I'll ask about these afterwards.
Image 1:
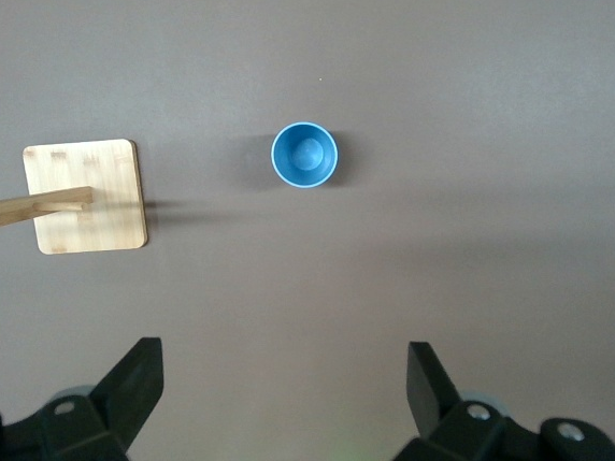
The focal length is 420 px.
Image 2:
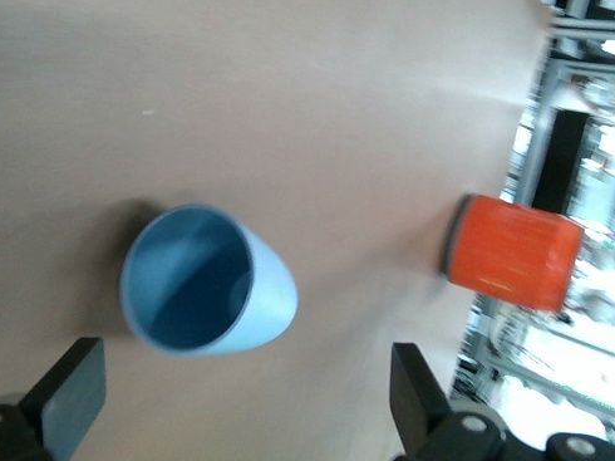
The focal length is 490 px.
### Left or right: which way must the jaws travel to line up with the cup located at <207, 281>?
Left

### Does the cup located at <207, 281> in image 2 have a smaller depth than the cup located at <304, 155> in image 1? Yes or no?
Yes

